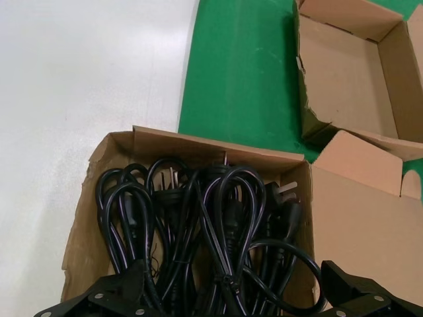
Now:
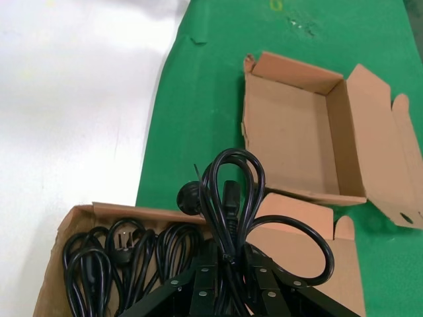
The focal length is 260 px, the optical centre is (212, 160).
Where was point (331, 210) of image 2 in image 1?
[401, 160]
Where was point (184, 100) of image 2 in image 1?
[226, 34]
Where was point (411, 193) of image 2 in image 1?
out of view
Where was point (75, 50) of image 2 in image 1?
out of view
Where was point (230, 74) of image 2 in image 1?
[274, 11]
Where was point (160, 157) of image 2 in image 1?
[202, 93]
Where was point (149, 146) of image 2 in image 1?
[189, 81]
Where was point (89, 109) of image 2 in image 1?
[118, 34]
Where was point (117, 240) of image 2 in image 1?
[159, 179]
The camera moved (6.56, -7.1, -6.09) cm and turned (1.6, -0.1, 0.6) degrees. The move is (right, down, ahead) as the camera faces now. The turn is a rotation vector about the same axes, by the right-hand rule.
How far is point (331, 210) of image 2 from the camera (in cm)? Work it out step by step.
Match in image 1: (401, 160)
Lens distortion: small
Without the rotation = (401, 160) rotated by (-1.6, 0.1, -0.6) degrees = (402, 165)
Disparity in x = 402 - 331 = 71 px
Pixels from centre = 402 - 212 = 190 px
Depth = (focal length * move right - pixels from centre * move ahead) / disparity = (260 * 6.56 - 190 * (-6.09)) / 71 = (1705.6 - (-1157.1)) / 71 = 2862.7 / 71 = 40.3 cm
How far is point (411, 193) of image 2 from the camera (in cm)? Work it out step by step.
Match in image 1: out of view, so can't triangulate
Depth ~ 48.3 cm
